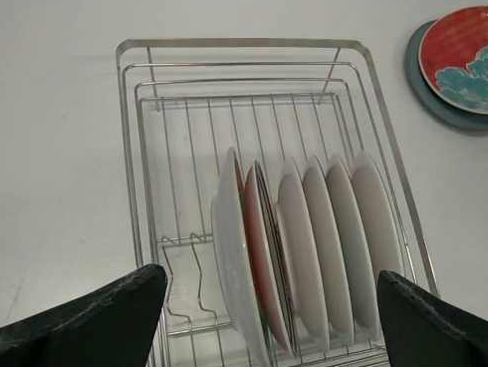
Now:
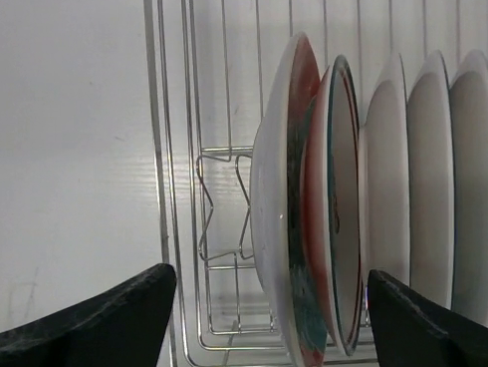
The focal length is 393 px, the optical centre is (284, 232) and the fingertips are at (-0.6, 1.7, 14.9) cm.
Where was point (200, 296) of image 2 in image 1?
[162, 363]
